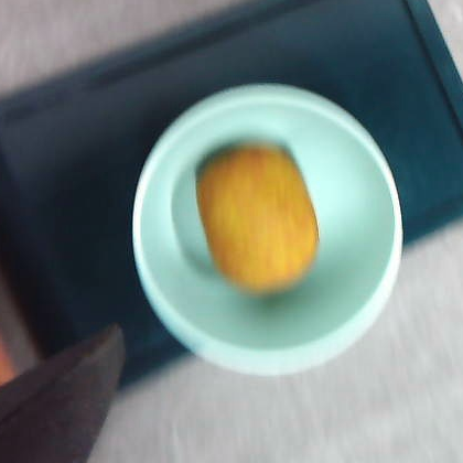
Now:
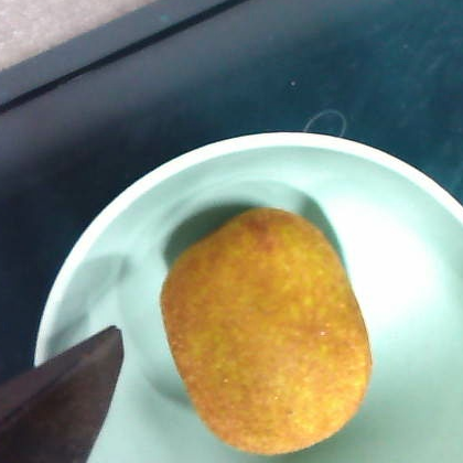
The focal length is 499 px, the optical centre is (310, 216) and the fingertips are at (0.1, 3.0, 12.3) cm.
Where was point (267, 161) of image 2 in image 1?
[262, 115]
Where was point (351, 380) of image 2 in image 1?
[306, 243]
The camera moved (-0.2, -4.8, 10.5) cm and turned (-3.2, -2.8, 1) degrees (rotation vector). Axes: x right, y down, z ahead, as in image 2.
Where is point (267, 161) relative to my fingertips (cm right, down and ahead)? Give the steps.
Same point in image 1: (262, 115)
Lens distortion: small
Corrected for the turn = (262, 115) rotated by (3.2, 2.8, -1) degrees = (284, 87)
Disparity in y = 87 - 161 = -74 px
Pixels from centre = 87 - 216 = -129 px
Depth = (focal length × move down - pixels from centre × move ahead) / disparity = (499 × (-4.8) - (-129) × 10.5) / (-74) = (-2395.2 - (-1354.5)) / (-74) = -1040.7 / (-74) = 14.1 cm
Right of the camera = (x - centre x) × depth / focal length = (267 - 310) × 14.1 / 499 = -1.2 cm
Down from the camera = (y - centre y) × depth / focal length = (161 - 216) × 14.1 / 499 = -1.6 cm
Offset = (right, down, depth) - fingertips = (-1.2, -1.6, 14.1) - (0.1, 3.0, 12.3) = (-1.3, -4.6, 1.8) cm
Between the fingers? no
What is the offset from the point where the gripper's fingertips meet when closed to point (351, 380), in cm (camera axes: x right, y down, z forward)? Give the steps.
Same point in image 1: (306, 243)
Lens distortion: small
Corrected for the turn = (306, 243) rotated by (3.2, 2.8, -1) degrees = (331, 215)
Disparity in y = 215 - 380 = -165 px
Pixels from centre = 215 - 216 = -1 px
Depth = (focal length × move down - pixels from centre × move ahead) / disparity = (499 × (-4.8) - (-1) × 10.5) / (-165) = (-2395.2 - (-10.5)) / (-165) = -2384.7 / (-165) = 14.5 cm
Right of the camera = (x - centre x) × depth / focal length = (351 - 310) × 14.5 / 499 = 1.2 cm
Down from the camera = (y - centre y) × depth / focal length = (380 - 216) × 14.5 / 499 = 4.8 cm
Offset = (right, down, depth) - fingertips = (1.2, 4.8, 14.5) - (0.1, 3.0, 12.3) = (1.1, 1.8, 2.2) cm
Between the fingers? no
